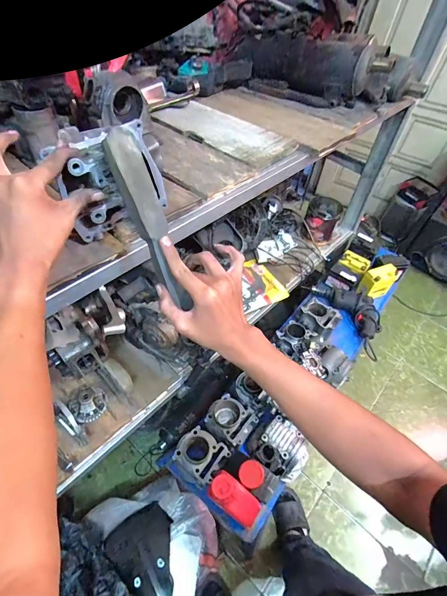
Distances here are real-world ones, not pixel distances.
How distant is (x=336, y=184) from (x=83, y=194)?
219.6 cm

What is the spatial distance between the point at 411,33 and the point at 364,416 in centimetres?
129.1

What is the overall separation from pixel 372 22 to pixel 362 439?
2228mm

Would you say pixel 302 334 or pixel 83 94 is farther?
pixel 302 334

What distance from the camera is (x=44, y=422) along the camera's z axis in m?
0.265

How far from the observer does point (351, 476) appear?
353mm

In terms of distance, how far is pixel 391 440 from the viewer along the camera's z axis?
33.9 cm

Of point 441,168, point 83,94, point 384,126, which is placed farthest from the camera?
point 441,168

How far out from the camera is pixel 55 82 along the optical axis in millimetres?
564

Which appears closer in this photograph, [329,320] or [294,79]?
[294,79]

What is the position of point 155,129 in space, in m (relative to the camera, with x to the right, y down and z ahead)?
(-0.157, -0.386, 0.724)

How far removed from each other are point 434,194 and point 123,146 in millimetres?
2152

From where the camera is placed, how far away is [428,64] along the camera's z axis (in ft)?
3.339

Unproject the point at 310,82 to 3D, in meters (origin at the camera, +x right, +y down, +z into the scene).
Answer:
(0.242, -0.601, 0.880)

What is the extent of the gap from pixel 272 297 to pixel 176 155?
0.655 meters

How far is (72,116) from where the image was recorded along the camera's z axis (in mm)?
683

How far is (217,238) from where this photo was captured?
3.630 ft

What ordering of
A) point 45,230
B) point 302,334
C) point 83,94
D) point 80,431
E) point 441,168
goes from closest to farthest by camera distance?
point 45,230 < point 83,94 < point 80,431 < point 302,334 < point 441,168

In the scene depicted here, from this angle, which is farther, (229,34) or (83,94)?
(229,34)

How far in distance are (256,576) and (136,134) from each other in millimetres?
1326

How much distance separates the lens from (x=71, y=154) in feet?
1.170

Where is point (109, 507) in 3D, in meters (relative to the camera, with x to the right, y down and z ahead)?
(-0.365, 0.669, 1.006)

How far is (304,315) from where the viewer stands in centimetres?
112.6
